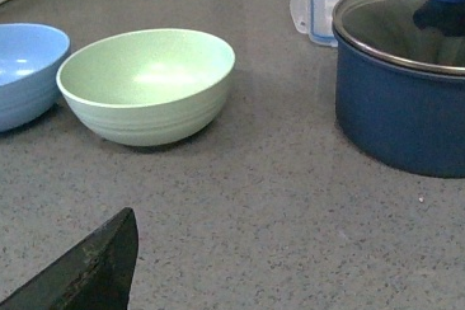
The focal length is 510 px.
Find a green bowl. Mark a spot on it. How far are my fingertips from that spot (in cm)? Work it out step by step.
Where the fingertips would meet: pixel (333, 222), depth ≈ 10.0 cm
Green bowl: pixel (150, 87), depth ≈ 45.0 cm
Ahead = object depth - fingertip depth = 45.0 - 10.0 = 35.0 cm
Right of the fingertips ≈ -13.5 cm
Down from the fingertips ≈ -4.2 cm
Straight-line distance = sqrt(ahead^2 + right^2 + down^2) = sqrt(35.0^2 + (-13.5)^2 + (-4.2)^2) = 37.7 cm
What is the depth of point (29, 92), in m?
0.385
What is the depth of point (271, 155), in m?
0.386
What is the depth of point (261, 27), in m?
0.614
